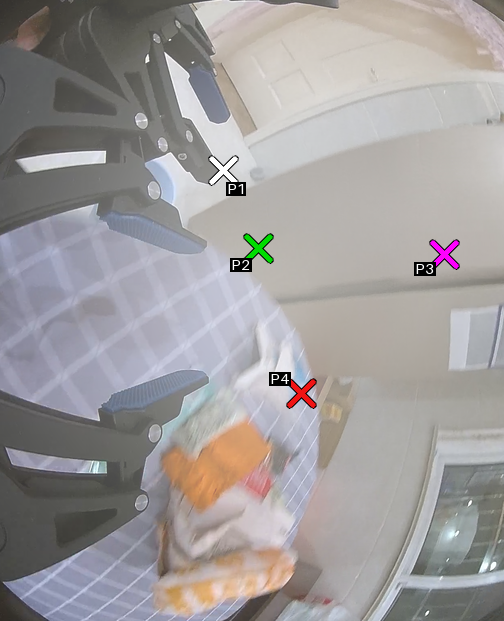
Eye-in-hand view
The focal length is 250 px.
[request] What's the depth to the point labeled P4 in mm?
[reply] Around 289 mm.
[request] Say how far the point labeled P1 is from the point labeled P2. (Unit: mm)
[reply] approx 659 mm
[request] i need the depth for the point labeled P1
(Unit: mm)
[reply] Looks like 1217 mm.
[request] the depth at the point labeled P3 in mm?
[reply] The camera is 538 mm from the point labeled P3.
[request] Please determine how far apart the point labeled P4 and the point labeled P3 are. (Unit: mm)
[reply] About 598 mm.
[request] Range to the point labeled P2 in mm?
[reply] Depth: 897 mm.
